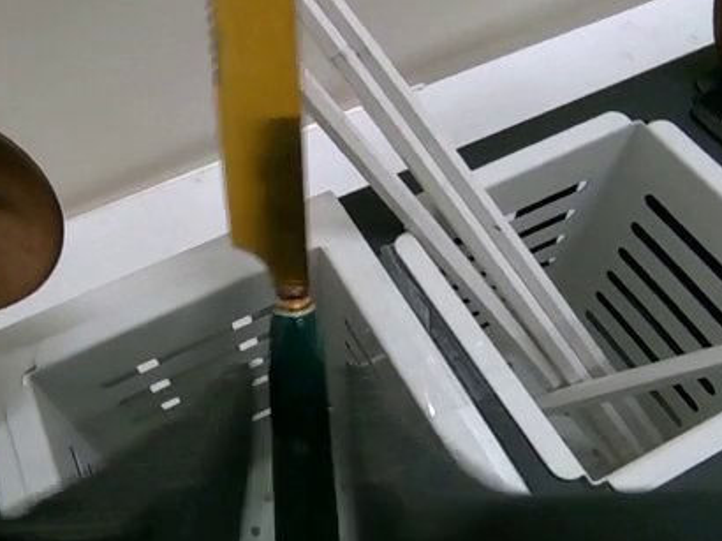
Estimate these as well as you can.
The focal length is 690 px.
Straight-line distance, the spot at (721, 180) to the white slotted holder located at (115, 381)? No need to be exact.
159 millimeters
The spot at (721, 180) — depth? No need to be exact.
178 millimeters
From this vantage point, how far off is the gold-bladed knife located at (256, 83)? No need to be exact.
121 millimeters
